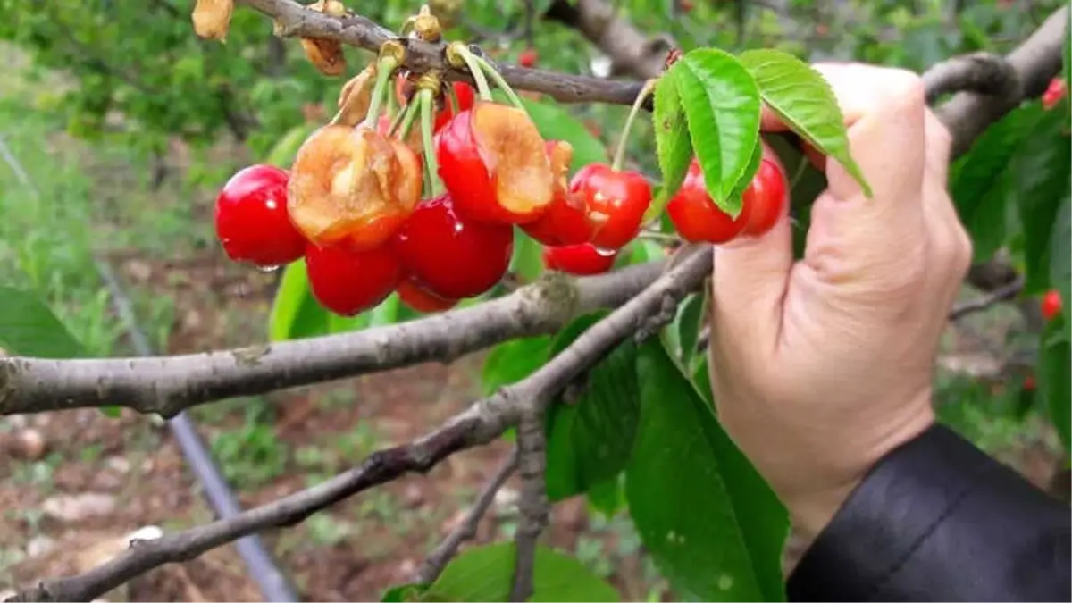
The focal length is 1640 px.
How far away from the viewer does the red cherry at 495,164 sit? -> Approximately 12.3 inches
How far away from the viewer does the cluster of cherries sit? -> Approximately 12.9 inches
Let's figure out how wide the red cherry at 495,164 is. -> Approximately 1.0 inches
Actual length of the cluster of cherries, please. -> Approximately 4.5 inches
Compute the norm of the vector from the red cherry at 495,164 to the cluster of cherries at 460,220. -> Approximately 0.8 inches
